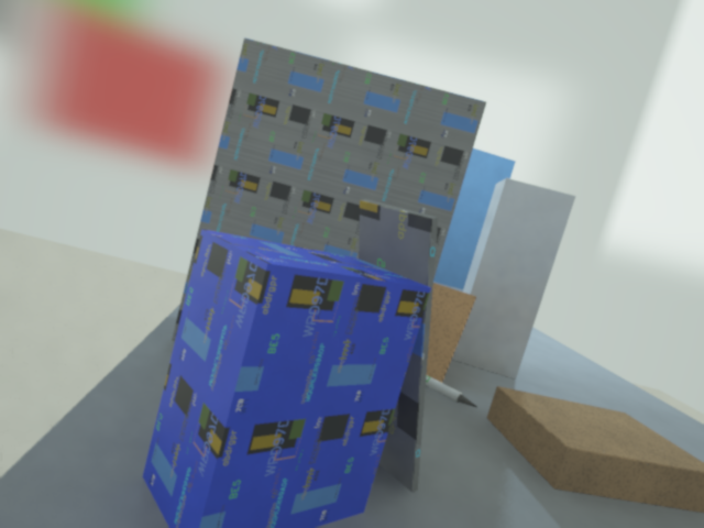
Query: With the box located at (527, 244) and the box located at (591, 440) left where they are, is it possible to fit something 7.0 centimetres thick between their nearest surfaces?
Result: Yes.
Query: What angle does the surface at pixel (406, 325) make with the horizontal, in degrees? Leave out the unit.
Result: 90
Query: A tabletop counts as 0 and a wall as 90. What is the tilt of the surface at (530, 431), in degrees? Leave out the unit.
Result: 90
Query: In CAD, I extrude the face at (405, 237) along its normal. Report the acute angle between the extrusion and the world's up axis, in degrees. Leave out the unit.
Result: 71
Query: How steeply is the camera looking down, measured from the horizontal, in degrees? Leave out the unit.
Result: 6
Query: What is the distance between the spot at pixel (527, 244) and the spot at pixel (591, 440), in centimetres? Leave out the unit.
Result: 27.4
